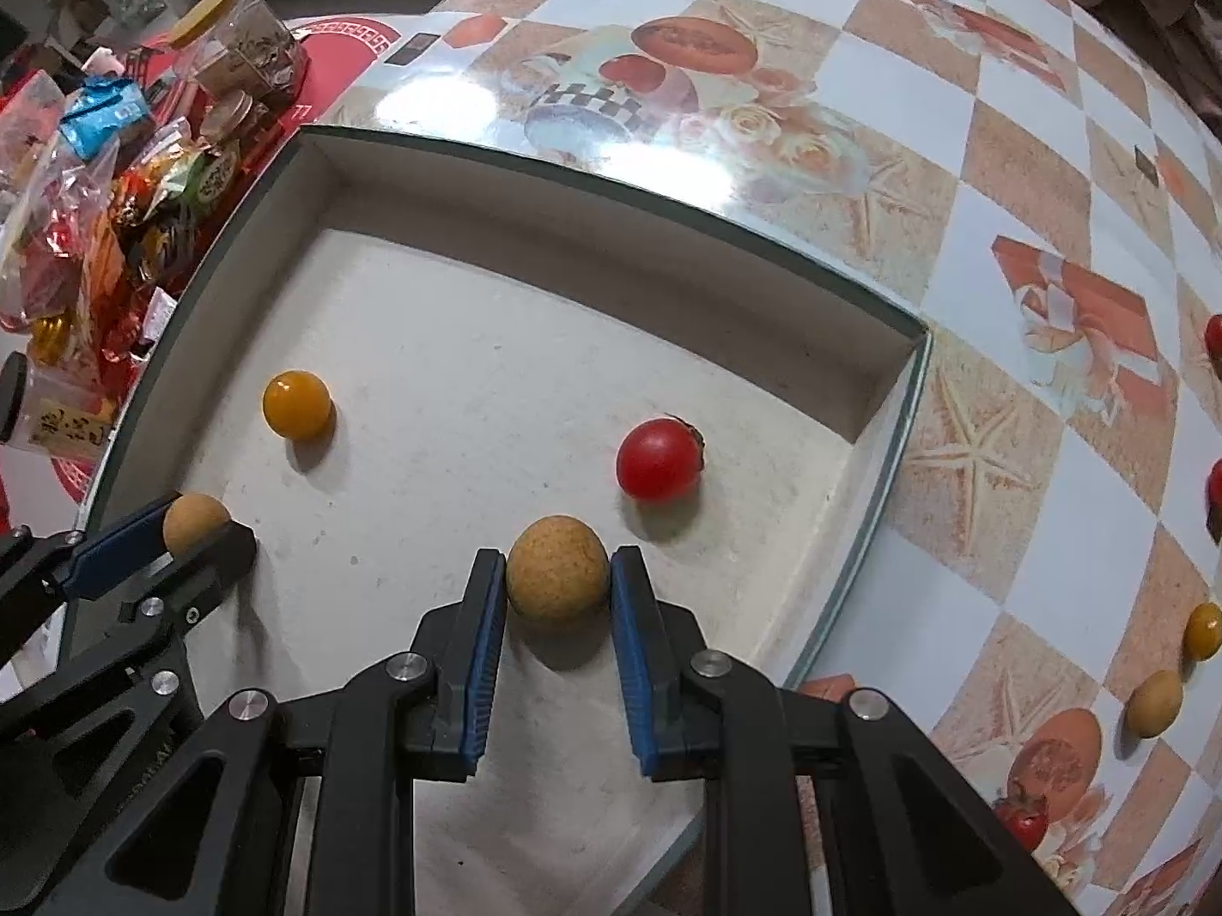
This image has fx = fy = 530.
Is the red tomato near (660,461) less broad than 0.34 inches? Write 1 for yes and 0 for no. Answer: 0
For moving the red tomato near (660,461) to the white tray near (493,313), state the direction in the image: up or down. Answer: Up.
